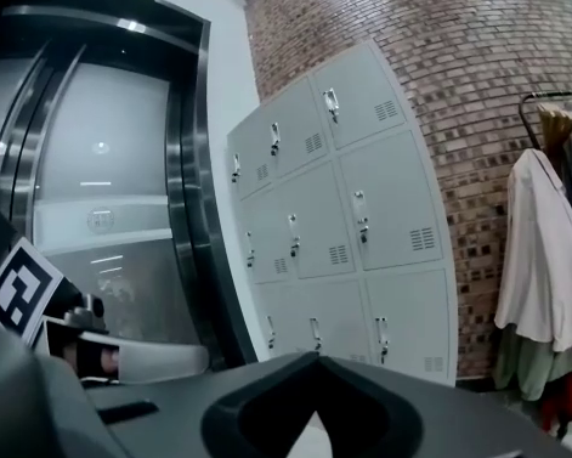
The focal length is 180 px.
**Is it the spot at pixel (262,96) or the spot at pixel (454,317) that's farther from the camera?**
The spot at pixel (262,96), by depth.

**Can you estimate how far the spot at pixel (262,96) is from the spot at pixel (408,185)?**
roughly 159.6 centimeters

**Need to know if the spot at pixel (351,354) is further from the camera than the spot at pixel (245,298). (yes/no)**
No

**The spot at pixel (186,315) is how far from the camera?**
87.1 centimeters, roughly.

